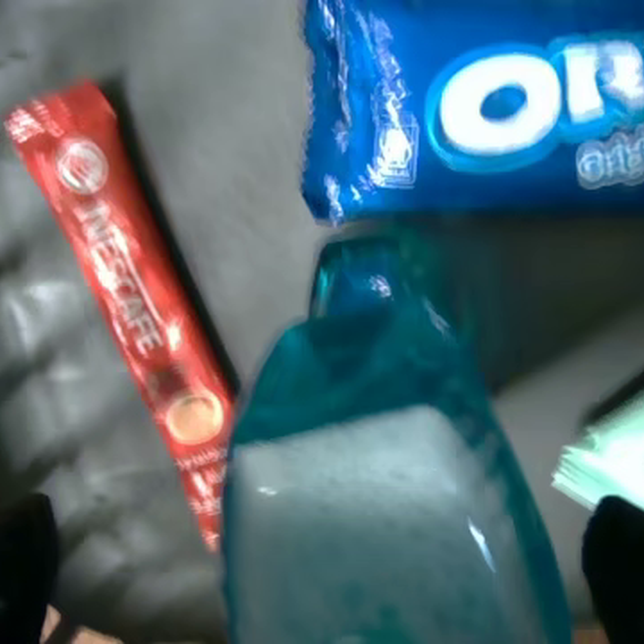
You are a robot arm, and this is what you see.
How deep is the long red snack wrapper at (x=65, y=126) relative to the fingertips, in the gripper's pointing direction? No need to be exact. 10 cm forward.
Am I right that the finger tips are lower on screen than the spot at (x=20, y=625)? No.
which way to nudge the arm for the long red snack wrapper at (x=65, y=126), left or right I'd say left.
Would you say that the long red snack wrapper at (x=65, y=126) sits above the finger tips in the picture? Yes.
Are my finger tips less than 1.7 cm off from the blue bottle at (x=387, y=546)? No
